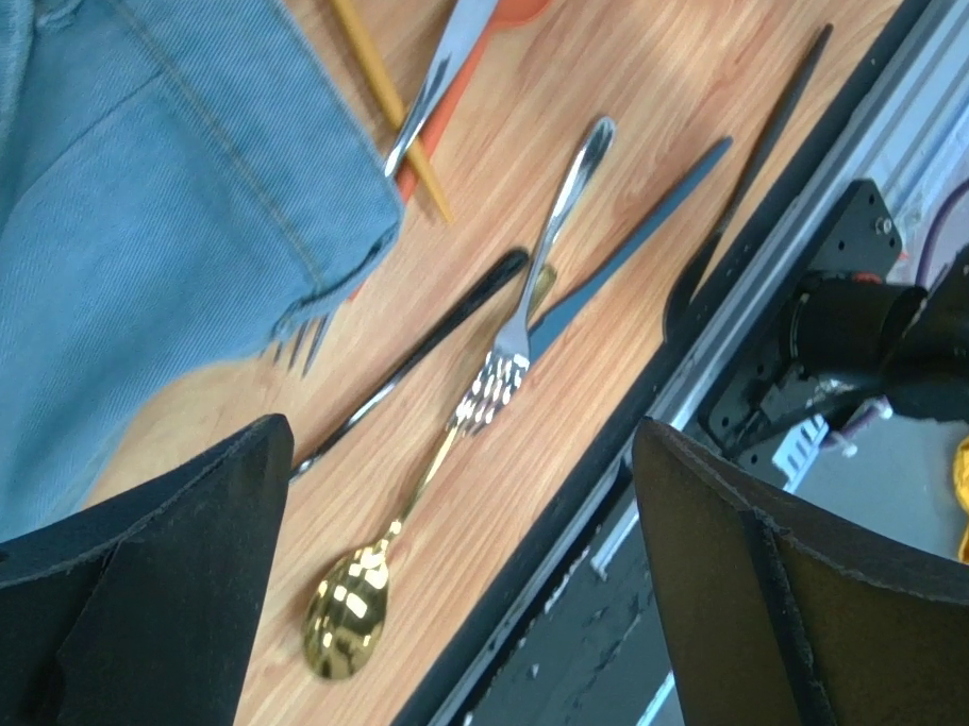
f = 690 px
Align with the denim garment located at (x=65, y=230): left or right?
It's left for the denim garment located at (x=65, y=230).
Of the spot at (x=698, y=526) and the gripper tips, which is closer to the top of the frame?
The gripper tips are nearer the top of the frame than the spot at (x=698, y=526).
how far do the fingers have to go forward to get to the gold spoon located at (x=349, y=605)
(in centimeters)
Roughly 2.2 centimeters.
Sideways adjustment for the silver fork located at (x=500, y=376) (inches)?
0.6 inches right or so.
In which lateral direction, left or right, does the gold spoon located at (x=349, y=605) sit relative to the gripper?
Should be left.
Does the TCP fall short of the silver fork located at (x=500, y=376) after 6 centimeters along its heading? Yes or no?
Yes.
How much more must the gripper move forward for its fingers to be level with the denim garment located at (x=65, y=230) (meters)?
0.073 meters or so.
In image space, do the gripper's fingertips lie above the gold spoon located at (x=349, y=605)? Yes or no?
Yes.
